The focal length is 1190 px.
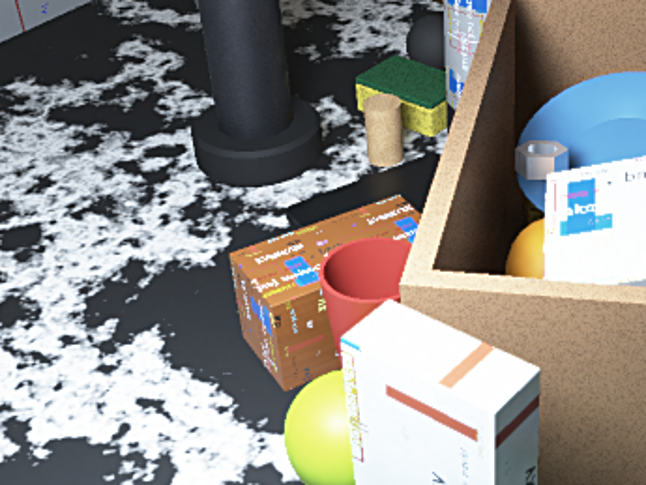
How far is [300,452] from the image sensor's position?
26.96 inches

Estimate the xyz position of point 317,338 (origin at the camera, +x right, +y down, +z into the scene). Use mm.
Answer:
(-4, 64, 791)

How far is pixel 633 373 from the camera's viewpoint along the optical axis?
1.983ft

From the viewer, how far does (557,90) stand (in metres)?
0.950

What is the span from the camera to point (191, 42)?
1262 mm

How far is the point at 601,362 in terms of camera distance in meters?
0.605

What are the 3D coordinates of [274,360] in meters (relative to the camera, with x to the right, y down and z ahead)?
(-0.032, 0.079, 0.799)

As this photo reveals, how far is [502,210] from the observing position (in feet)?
3.085

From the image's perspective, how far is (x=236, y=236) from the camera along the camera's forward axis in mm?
961

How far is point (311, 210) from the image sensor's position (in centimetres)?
96.8

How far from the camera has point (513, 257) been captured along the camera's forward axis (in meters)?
0.759
